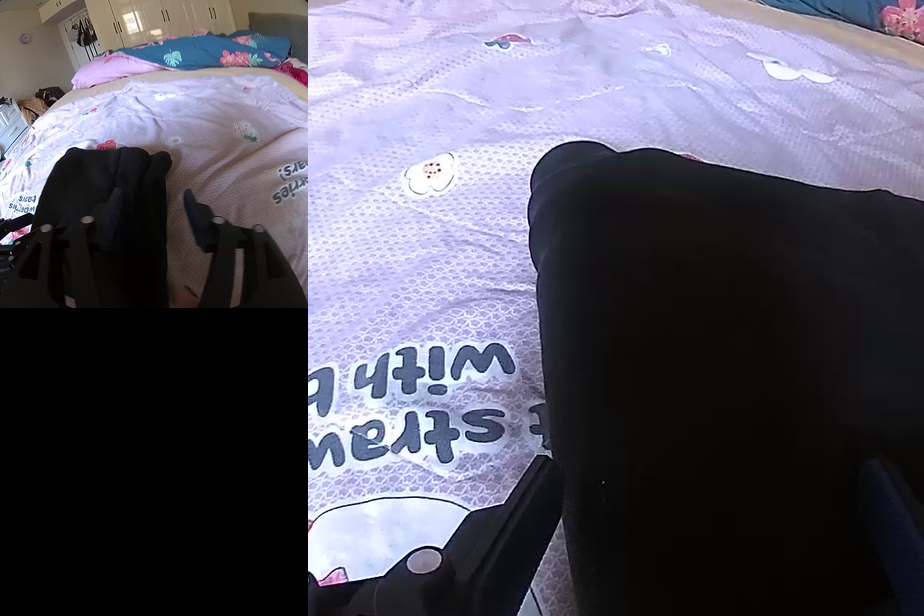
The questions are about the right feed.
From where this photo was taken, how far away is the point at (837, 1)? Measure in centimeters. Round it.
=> Maybe 71 centimeters.
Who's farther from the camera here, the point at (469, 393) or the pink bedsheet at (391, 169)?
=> That's the pink bedsheet at (391, 169).
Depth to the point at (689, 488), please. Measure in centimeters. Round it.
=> Roughly 12 centimeters.
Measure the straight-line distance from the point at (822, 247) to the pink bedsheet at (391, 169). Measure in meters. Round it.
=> I'd say 0.25 meters.
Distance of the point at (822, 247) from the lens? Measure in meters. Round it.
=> Somewhere near 0.17 meters.
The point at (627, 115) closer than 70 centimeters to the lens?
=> yes
